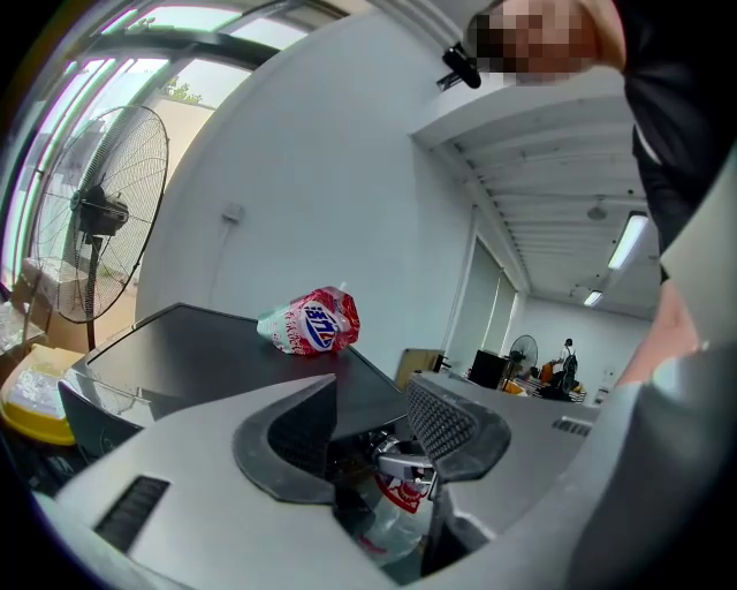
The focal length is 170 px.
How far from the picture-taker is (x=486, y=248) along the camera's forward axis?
97.82 inches

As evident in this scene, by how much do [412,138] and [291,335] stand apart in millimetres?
1686

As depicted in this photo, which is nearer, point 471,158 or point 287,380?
point 287,380

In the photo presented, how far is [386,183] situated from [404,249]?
48.8 centimetres

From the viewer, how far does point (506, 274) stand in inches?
128.15

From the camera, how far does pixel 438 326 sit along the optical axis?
1.662 m

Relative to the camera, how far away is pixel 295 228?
0.821 meters

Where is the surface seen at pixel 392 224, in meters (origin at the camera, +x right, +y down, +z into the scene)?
(0.139, -0.488, 1.159)

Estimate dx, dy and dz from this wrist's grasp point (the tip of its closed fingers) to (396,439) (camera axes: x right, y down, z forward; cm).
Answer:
(3.6, 21.0, 14.7)

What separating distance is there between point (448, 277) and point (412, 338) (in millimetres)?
715

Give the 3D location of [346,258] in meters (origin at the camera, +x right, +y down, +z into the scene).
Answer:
(-0.154, -0.208, 1.004)

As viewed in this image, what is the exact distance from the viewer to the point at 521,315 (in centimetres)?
392.5

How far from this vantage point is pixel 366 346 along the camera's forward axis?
118.0cm

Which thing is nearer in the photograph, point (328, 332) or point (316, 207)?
point (328, 332)

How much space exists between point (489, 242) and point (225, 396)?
10.539ft

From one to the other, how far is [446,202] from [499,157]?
0.766 metres

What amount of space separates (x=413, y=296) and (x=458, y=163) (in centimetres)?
142.0

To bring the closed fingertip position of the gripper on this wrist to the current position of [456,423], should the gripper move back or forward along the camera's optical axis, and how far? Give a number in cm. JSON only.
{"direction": "back", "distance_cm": 5.2}

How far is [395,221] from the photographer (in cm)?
117.3

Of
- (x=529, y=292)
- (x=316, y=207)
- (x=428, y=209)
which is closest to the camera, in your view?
(x=316, y=207)

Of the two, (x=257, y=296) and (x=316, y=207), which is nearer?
(x=257, y=296)

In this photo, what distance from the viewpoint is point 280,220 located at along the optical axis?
774 millimetres

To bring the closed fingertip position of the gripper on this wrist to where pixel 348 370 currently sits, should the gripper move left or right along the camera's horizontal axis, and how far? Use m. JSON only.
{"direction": "left", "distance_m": 0.069}

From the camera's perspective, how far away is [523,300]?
3.950 metres

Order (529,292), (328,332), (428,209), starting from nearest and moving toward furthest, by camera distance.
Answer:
(328,332) → (428,209) → (529,292)

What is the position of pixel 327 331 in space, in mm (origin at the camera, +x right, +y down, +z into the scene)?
(-118, 99, 445)

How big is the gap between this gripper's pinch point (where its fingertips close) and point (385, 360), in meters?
1.283
